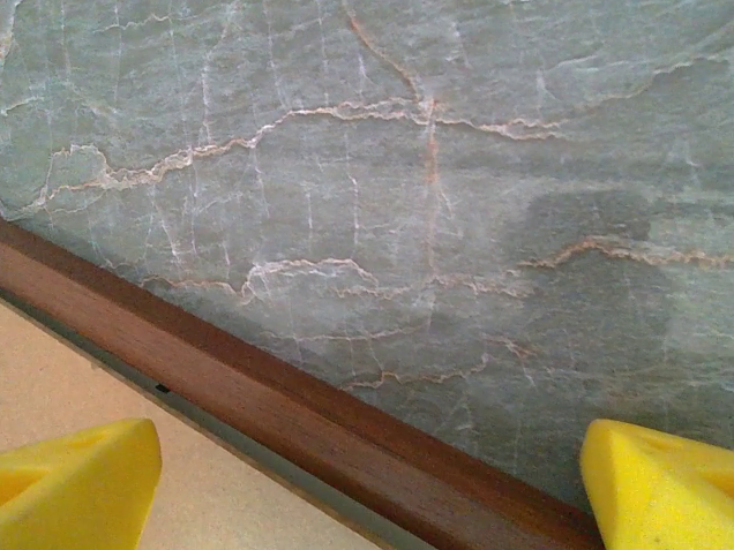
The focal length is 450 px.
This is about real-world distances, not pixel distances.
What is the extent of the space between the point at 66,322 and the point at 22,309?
0.033 metres

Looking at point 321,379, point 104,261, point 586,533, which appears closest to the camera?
point 586,533

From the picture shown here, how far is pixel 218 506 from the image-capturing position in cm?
12.8

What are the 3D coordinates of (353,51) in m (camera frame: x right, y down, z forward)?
(-0.003, -0.056, 0.111)

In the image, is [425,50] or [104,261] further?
[104,261]

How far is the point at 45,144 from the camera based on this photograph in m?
0.159

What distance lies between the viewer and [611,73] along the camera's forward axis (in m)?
0.090

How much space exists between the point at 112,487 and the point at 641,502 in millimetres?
90

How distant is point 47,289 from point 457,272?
0.129 meters

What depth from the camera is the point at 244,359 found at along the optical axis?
0.120 metres

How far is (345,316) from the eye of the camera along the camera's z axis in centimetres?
11.7

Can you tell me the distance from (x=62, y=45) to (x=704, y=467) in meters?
0.207

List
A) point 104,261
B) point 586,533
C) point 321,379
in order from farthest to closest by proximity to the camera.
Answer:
point 104,261, point 321,379, point 586,533

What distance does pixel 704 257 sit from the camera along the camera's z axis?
8.6 centimetres

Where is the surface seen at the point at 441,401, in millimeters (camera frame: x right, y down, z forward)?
(18, 30, 108)

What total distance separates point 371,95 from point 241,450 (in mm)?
101

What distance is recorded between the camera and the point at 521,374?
101 millimetres

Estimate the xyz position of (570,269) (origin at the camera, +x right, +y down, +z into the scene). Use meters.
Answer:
(0.043, -0.001, 0.095)

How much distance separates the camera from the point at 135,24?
0.139 m

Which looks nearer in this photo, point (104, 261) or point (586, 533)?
point (586, 533)

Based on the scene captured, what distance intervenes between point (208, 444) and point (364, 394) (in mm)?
48

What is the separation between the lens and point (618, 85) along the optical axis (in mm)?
90

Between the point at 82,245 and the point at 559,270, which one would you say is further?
the point at 82,245
